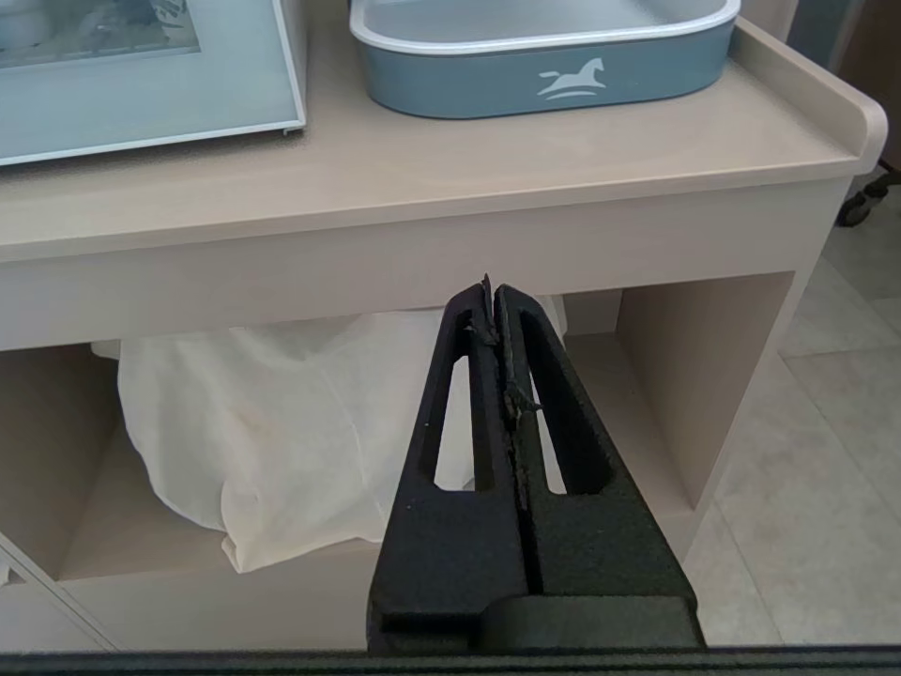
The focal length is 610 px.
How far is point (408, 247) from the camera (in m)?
0.447
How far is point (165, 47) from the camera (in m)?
0.435
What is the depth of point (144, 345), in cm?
62.3
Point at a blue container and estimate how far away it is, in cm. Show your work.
Location: (465, 57)
Endpoints: (362, 59), (726, 59)
Size in the image = 726 − 362 = 364 px
Actual size ≈ 30.9 cm
Distance from the camera = focal length × actual size ÷ size in the image = 610 × 30.9 ÷ 364 = 51.8 cm
